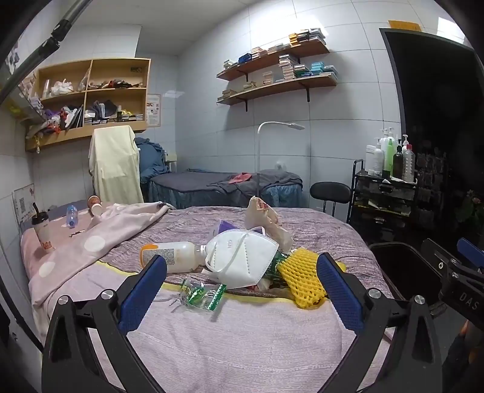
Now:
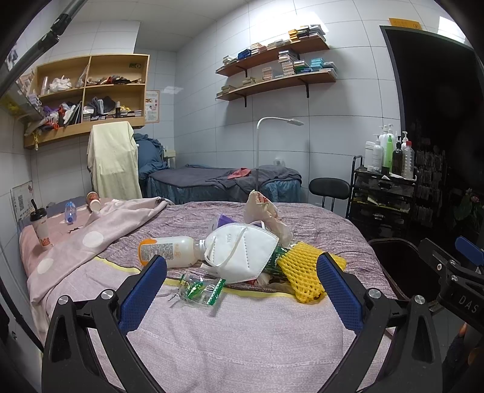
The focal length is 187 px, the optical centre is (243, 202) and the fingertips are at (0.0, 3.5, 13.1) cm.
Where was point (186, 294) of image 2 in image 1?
[187, 299]
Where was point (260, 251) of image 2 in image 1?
[261, 256]
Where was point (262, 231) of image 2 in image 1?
[262, 237]
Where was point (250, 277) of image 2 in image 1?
[250, 282]
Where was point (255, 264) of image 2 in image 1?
[256, 270]
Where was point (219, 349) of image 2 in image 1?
[220, 353]
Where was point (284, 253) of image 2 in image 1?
[284, 259]
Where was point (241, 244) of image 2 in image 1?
[242, 250]
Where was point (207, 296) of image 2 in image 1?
[208, 301]
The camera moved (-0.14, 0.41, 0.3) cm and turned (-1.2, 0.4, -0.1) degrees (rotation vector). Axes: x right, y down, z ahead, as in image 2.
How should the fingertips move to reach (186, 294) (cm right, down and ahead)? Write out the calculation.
In image 1: (187, 299)
Lens distortion: too large to triangulate
Depth by eye ≈ 23.7 cm
Right of the camera ≈ -8.2 cm
Down from the camera ≈ 13.3 cm
From the fingertips = (right, down, depth) − fingertips = (-8.2, 13.3, 23.7) − (0.0, 3.5, 13.1) = (-8.2, 9.8, 10.6) cm
Between the fingers? no
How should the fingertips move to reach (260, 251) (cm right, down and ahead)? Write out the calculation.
In image 1: (261, 256)
Lens distortion: small
Corrected for the turn = (261, 256) rotated by (1.2, -0.4, 0.1) degrees = (259, 252)
Shift in x = 259 − 260 = -1 px, too small to triangulate
Depth by eye ≈ 26.0 cm
Right of the camera ≈ 2.6 cm
Down from the camera ≈ 6.9 cm
From the fingertips = (right, down, depth) − fingertips = (2.6, 6.9, 26.0) − (0.0, 3.5, 13.1) = (2.6, 3.4, 12.9) cm
Between the fingers? no
